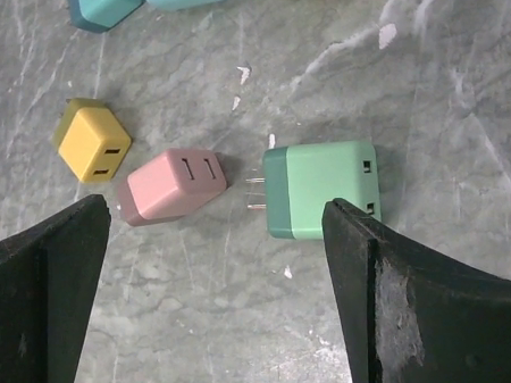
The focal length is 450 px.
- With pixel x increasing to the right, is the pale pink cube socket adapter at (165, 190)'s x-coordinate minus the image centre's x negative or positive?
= negative
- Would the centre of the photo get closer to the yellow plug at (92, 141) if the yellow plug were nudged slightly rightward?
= yes
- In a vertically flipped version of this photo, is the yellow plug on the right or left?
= left
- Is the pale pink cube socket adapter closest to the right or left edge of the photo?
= left
